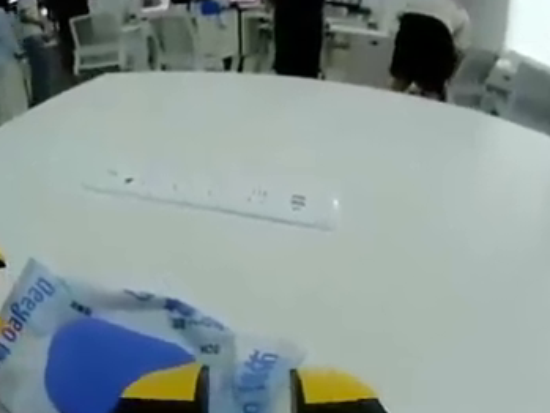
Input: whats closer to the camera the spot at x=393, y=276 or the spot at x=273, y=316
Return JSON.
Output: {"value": "spot at x=273, y=316"}
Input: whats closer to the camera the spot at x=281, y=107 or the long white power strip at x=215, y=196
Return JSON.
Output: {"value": "long white power strip at x=215, y=196"}
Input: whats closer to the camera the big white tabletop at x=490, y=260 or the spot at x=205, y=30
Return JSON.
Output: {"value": "big white tabletop at x=490, y=260"}
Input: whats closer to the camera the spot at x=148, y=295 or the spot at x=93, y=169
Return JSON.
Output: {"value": "spot at x=148, y=295"}
